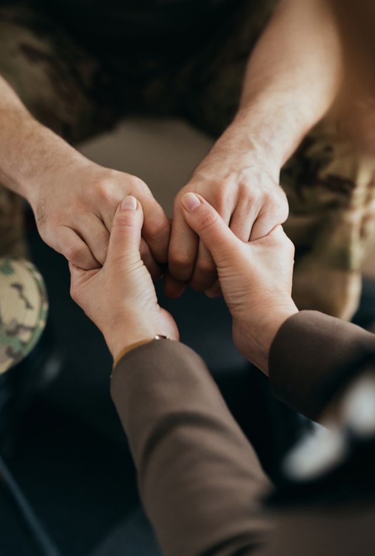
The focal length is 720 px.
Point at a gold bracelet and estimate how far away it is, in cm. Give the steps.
Location: (136, 346)
Opposite edges: (113, 361), (167, 336)
Size in the image = sqrt((167 - 113)^2 + (361 - 336)^2) = 60 px
True size: about 5.5 cm
Distance = focal length * true size / size in the image = 720 * 5.5 / 60 = 66.0 cm
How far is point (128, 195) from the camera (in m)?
0.794
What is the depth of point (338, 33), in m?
0.935
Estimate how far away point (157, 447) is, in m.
0.595
